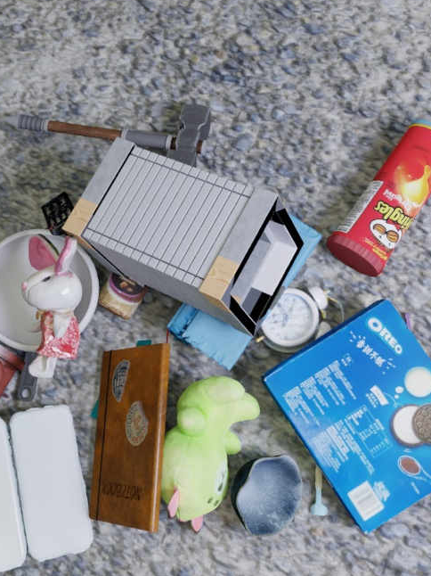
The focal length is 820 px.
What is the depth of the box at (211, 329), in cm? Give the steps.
Opposite edges: (292, 215), (198, 351)
Actual size ~ 22.9 cm
Size in pixels = sqrt((292 - 198)**2 + (351 - 215)**2) = 165 px
Depth = focal length * actual size / size in pixels = 820 * 22.9 / 165 = 113.8 cm
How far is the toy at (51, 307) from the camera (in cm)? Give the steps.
Opposite edges: (73, 238), (40, 378)
Actual size ~ 19.3 cm
Size in pixels = sqrt((73 - 40)**2 + (378 - 238)**2) = 144 px
Depth = focal length * actual size / size in pixels = 820 * 19.3 / 144 = 109.9 cm
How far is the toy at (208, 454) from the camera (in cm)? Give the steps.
Opposite edges: (230, 377), (171, 517)
Actual size ~ 20.1 cm
Size in pixels = sqrt((230 - 171)**2 + (517 - 377)**2) = 152 px
Depth = focal length * actual size / size in pixels = 820 * 20.1 / 152 = 108.4 cm
